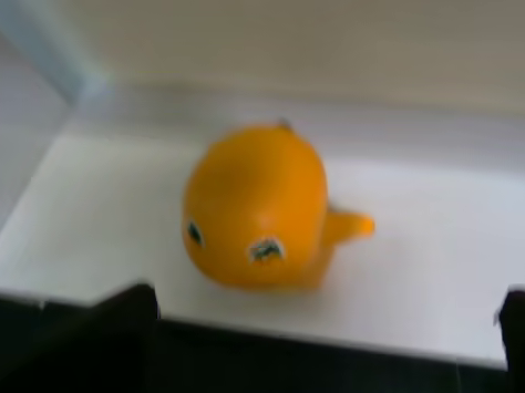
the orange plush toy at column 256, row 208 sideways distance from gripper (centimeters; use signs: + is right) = -2.3
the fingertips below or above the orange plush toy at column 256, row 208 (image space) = below
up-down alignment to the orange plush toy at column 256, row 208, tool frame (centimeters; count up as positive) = +0.9
